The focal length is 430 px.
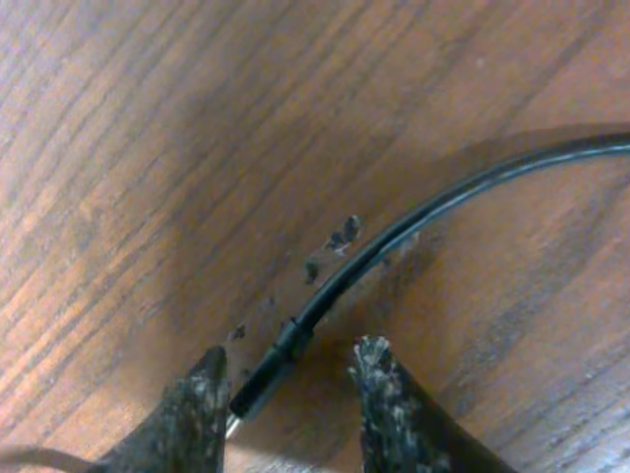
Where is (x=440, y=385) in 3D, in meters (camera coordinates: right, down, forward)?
(0.028, 0.034, 0.099)

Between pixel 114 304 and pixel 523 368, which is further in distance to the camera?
pixel 114 304

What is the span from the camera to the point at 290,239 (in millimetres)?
107

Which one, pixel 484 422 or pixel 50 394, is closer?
pixel 484 422

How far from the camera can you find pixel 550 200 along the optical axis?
0.10 metres

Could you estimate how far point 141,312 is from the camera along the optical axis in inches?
4.54

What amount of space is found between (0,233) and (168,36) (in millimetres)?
80

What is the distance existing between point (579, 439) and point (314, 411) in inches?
2.25

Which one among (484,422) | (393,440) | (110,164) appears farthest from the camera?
(110,164)

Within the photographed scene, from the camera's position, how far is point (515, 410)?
0.315 feet

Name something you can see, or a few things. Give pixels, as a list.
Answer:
- dark cord (448,204)

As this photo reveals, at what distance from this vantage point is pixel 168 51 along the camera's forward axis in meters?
0.12

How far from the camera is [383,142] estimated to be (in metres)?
0.10

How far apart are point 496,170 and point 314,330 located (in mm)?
56

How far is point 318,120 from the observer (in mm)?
106

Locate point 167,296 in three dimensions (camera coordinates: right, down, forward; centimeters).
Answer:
(-4.0, 1.6, 11.4)

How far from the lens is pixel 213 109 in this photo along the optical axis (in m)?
0.11

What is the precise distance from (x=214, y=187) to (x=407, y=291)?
56mm
